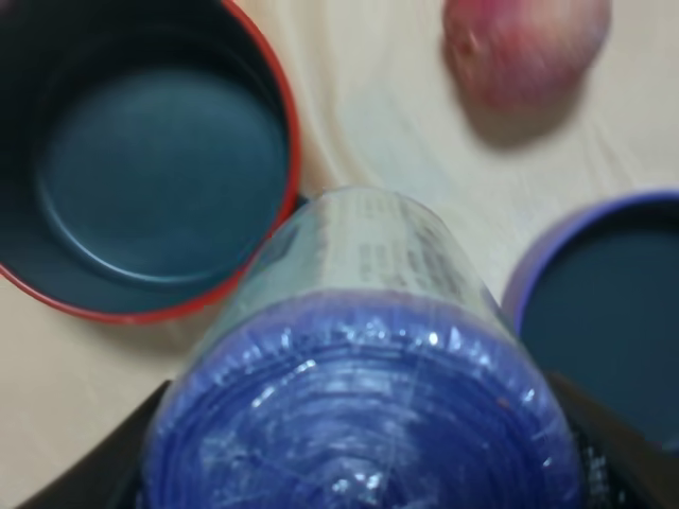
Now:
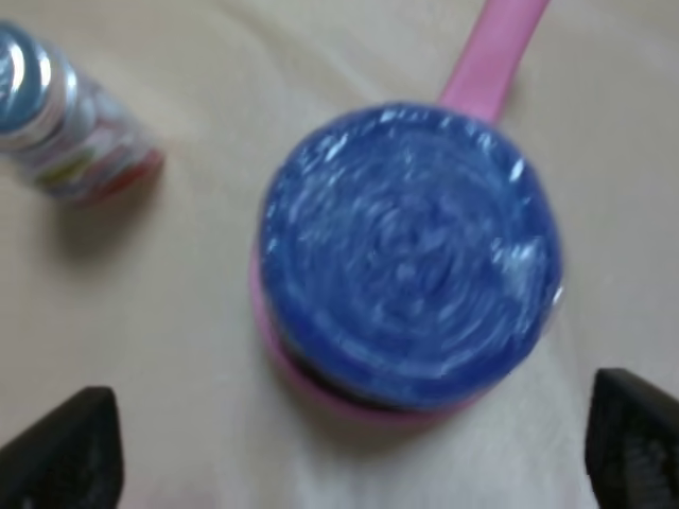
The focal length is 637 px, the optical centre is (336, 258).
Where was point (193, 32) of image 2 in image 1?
out of view
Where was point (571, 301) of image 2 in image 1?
out of view
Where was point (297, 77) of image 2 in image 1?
out of view
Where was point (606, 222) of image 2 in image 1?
out of view
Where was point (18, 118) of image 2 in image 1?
out of view
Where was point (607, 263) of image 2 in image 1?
out of view
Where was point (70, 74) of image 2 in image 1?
out of view
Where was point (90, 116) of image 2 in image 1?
out of view
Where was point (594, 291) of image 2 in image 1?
out of view
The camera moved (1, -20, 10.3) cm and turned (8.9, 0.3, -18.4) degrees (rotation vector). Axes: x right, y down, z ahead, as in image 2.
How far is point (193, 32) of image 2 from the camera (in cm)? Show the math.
Same point in image 1: out of view, so can't triangulate
Depth ≈ 24.0 cm
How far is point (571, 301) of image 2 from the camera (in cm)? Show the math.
Same point in image 1: out of view, so can't triangulate
Depth ≈ 24.1 cm
